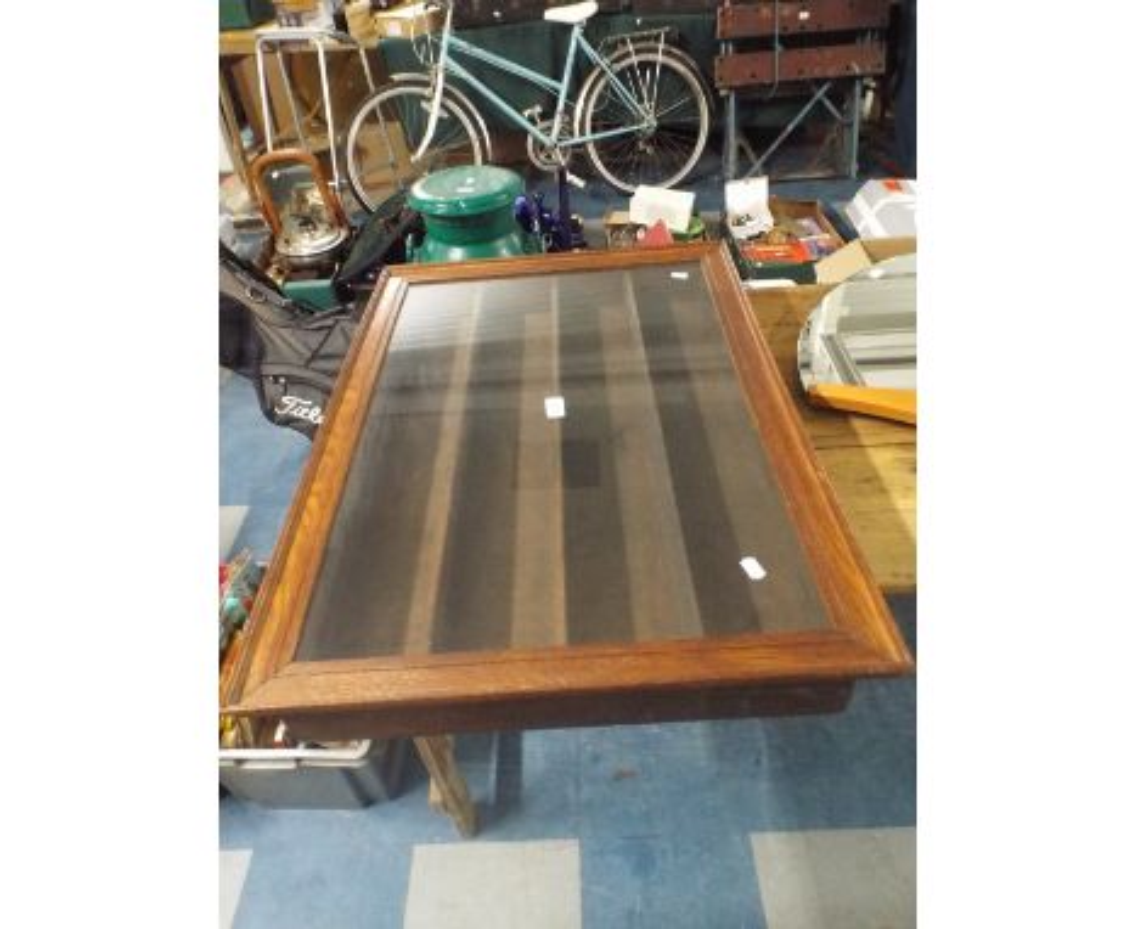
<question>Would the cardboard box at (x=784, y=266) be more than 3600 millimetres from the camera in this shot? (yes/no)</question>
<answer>no</answer>
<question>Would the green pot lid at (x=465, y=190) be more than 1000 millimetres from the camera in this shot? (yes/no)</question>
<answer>yes</answer>
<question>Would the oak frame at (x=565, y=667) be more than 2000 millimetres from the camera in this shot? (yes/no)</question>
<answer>no</answer>
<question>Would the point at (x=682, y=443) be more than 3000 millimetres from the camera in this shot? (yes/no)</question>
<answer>no</answer>
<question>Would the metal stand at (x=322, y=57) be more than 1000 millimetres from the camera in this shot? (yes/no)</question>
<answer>yes</answer>
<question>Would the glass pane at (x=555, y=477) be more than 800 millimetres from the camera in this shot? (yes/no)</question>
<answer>yes</answer>
